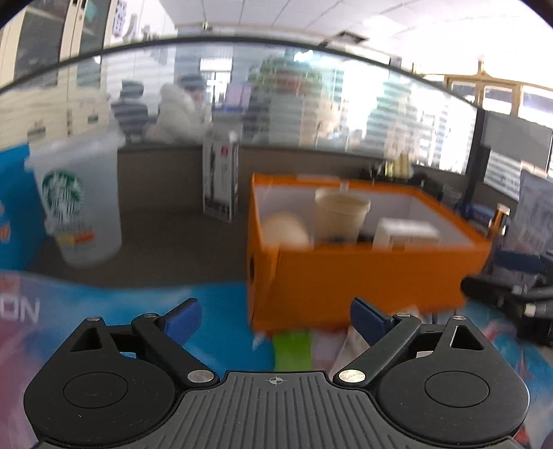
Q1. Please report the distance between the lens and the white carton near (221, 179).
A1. around 43cm

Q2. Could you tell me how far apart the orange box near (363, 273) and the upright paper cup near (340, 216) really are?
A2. around 11cm

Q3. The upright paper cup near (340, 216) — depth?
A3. around 31cm

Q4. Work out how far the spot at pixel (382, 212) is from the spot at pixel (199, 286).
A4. around 31cm

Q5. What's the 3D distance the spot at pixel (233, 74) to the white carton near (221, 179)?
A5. around 20cm

